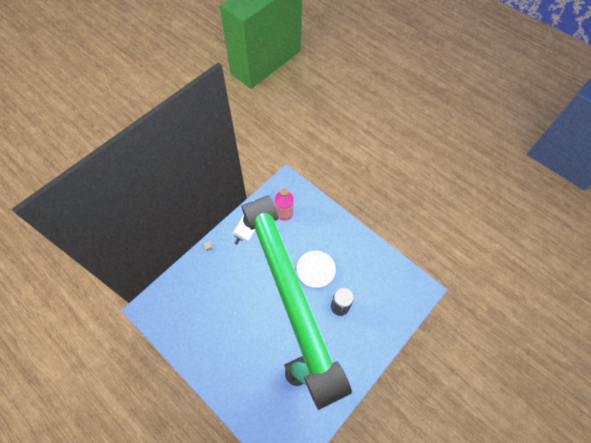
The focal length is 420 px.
Give the depth of the bottle at x=284, y=204 relative to the camera. Round it. Say it as you would aloud. one hundred forty-seven centimetres
Give the depth of the jar at x=341, y=301 relative to the camera. Round it. Say it as you would aloud. one hundred thirty-one centimetres
Give the depth of point x=282, y=204 relative to the camera. Round it. Say it as you would aloud. one hundred forty-seven centimetres
Give the depth of point x=431, y=420 relative to the camera. Round it. Say it as you would aloud. two hundred seven centimetres
Give the depth of the bowl at x=315, y=269 relative to the camera. Round it. Say it as you would aloud. one hundred forty-eight centimetres
Give the depth of point x=568, y=320 relative to the camera. Round it. Say it as you would aloud. two hundred thirty centimetres
What's the distance from my viewpoint to point x=311, y=370? Round it. Say it as you would aloud. seventy centimetres
